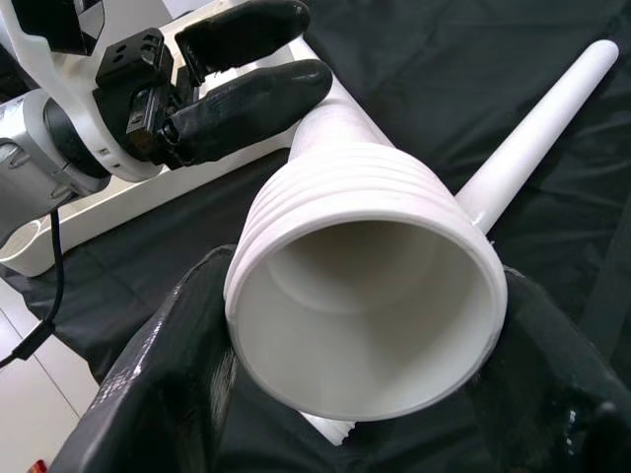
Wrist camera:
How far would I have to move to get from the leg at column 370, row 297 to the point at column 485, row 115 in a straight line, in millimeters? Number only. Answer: 281
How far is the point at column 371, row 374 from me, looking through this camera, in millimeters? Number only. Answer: 83
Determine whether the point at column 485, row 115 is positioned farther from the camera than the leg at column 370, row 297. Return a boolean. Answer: True
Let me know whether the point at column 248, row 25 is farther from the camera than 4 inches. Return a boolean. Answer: True
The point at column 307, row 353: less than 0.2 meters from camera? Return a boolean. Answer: True
